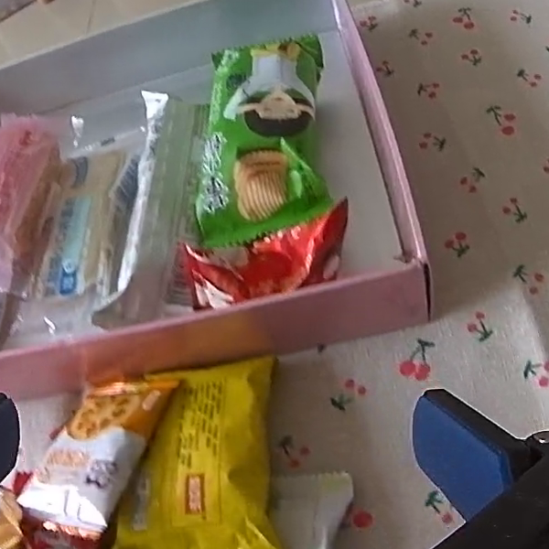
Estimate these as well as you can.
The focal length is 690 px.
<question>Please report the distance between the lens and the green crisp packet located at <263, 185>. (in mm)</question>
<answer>Roughly 281 mm from the viewpoint.</answer>
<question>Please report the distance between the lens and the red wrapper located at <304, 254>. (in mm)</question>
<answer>Roughly 252 mm from the viewpoint.</answer>
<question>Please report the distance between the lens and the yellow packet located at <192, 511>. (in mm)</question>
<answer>Roughly 220 mm from the viewpoint.</answer>
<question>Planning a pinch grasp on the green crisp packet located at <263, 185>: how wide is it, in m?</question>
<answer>I'd put it at 0.047 m.</answer>
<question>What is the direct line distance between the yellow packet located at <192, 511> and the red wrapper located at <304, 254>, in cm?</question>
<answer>Around 10.1 cm.</answer>
